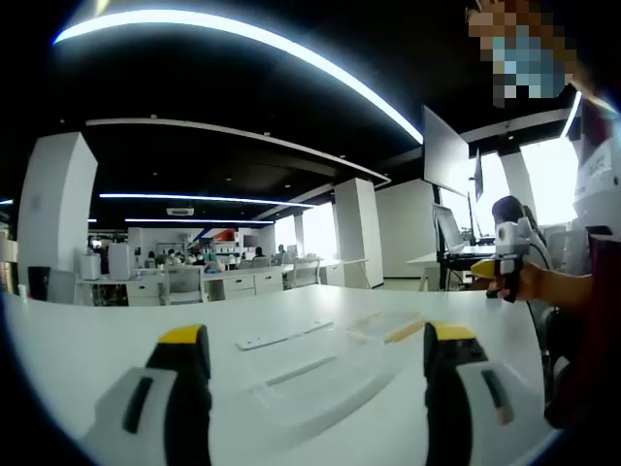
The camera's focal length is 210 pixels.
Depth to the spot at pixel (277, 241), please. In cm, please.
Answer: roughly 680.7 centimetres
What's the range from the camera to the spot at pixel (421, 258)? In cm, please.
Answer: roughly 235.0 centimetres
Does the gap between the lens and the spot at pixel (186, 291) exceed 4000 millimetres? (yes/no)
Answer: no
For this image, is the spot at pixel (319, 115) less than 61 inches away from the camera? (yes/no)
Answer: no
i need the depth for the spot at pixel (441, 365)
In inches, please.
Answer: roughly 2.6 inches
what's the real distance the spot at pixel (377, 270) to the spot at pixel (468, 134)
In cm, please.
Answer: roughly 382.0 centimetres
